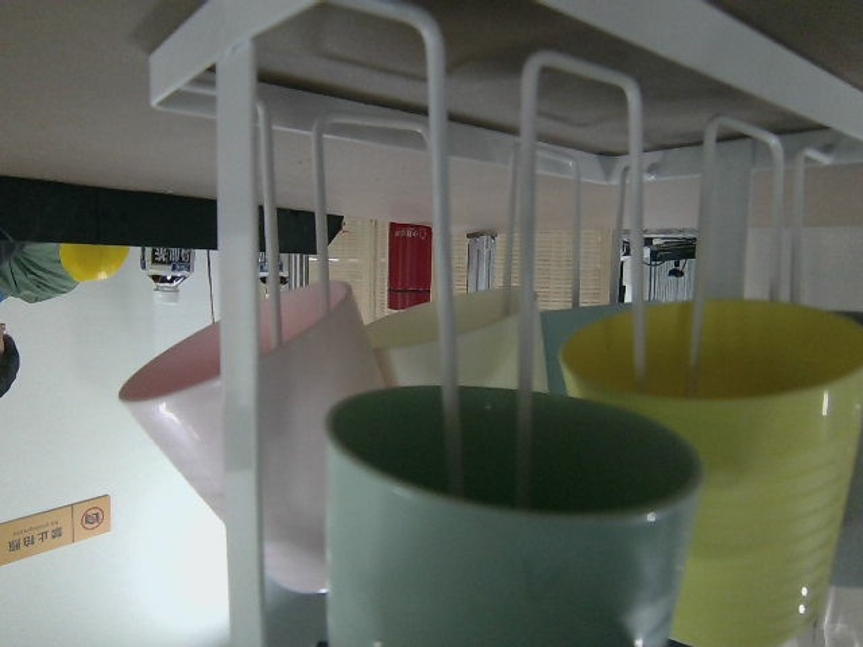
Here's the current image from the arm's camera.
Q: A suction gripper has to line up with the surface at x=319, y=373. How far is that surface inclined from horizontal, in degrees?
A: 89 degrees
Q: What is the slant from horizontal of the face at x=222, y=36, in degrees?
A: 88 degrees
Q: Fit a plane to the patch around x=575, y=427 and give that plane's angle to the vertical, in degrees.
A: 1 degree
